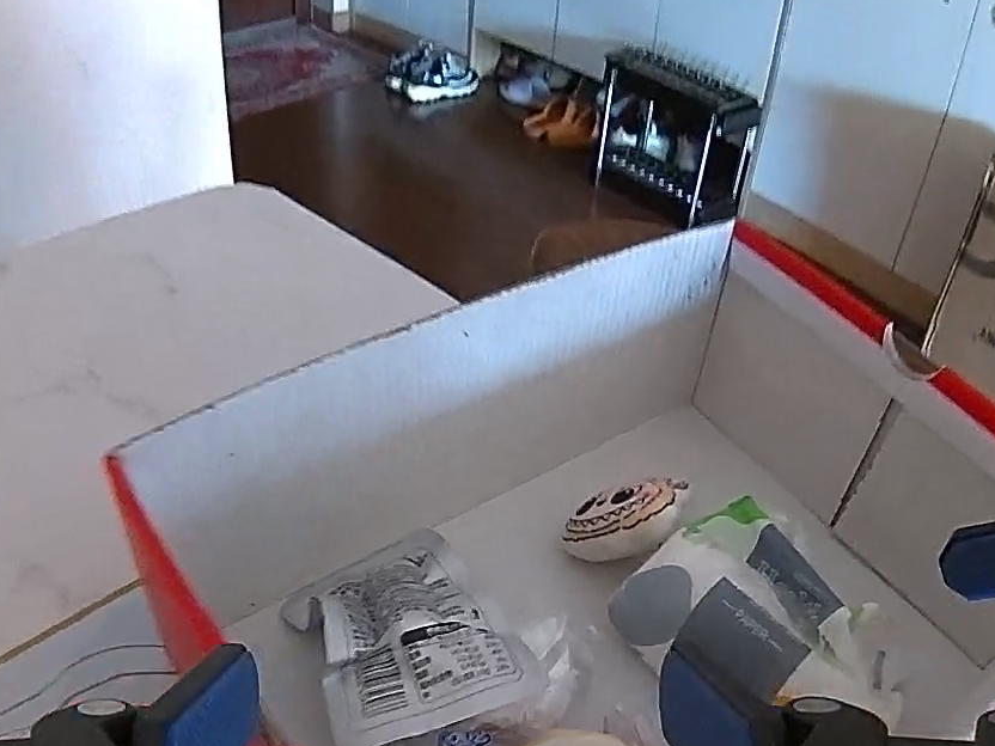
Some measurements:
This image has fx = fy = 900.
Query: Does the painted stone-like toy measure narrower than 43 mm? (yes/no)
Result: Yes
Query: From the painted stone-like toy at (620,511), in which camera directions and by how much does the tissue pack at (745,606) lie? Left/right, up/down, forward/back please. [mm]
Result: right 38, down 31, back 44
